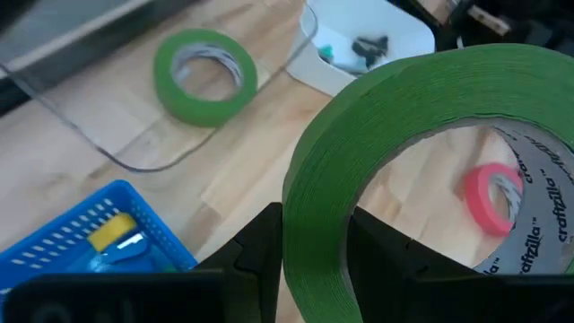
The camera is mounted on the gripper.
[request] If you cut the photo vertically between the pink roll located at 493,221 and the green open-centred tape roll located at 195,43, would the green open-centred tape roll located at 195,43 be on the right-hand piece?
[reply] no
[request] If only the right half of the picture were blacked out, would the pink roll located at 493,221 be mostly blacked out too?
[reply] yes
